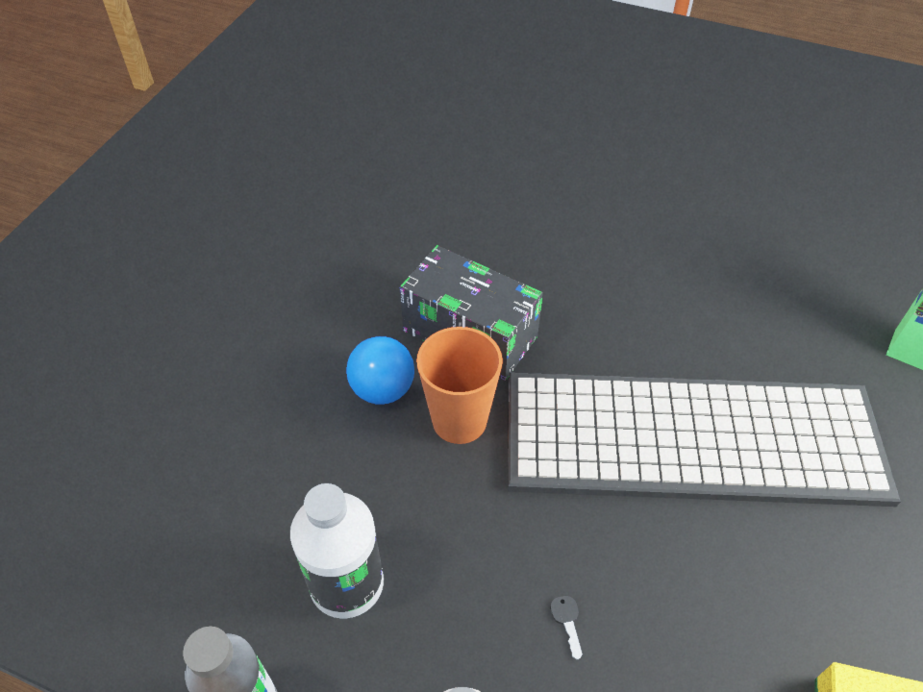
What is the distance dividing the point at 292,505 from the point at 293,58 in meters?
0.722

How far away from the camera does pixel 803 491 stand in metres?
0.764

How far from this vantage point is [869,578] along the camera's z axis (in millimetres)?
728

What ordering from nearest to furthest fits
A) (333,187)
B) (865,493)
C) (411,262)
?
(865,493)
(411,262)
(333,187)

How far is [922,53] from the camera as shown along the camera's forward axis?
2.834 m

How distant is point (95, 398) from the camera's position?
0.843m

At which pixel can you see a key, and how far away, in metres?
(567, 619), 0.701 metres

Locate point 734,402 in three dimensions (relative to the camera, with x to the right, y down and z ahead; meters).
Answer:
(0.268, 0.055, 0.821)

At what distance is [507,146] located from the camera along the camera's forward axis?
42.83 inches

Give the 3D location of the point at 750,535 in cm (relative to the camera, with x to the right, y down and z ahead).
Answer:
(26.1, 17.1, 75.2)

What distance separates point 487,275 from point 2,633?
538 millimetres

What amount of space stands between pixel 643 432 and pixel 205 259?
53.0cm

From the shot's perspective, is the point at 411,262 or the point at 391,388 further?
the point at 411,262

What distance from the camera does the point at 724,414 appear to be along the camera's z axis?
32.01 inches

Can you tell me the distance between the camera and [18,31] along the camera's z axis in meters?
2.905

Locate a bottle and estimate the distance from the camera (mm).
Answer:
(337,552), 620 mm

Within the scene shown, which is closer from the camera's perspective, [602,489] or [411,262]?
[602,489]

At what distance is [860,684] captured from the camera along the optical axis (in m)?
0.633

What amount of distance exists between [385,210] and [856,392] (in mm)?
561
